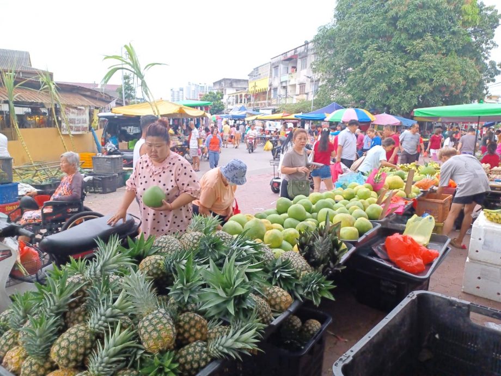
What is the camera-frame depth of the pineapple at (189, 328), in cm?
169.6
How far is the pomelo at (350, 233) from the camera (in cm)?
344.5
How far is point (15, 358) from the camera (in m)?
1.62
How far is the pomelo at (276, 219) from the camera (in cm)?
372.7
